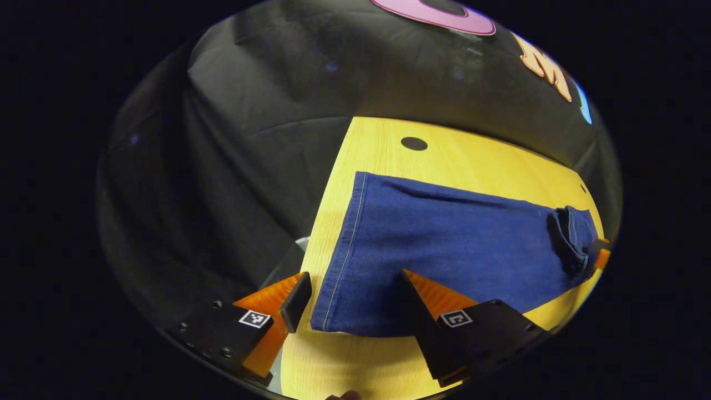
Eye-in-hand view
<question>What's the spatial distance between the yellow wooden table at (389, 150) and the spot at pixel (443, 260) in centimeters?</question>
<answer>Approximately 22.1 centimetres.</answer>
<question>Find the distance between the spot at pixel (500, 165) and the spot at pixel (487, 179). Answer in centimeters.</question>
<answer>Approximately 9.1 centimetres.</answer>
<question>The yellow wooden table at (389, 150) — depth in centimeters?</question>
<answer>Approximately 29.2 centimetres.</answer>
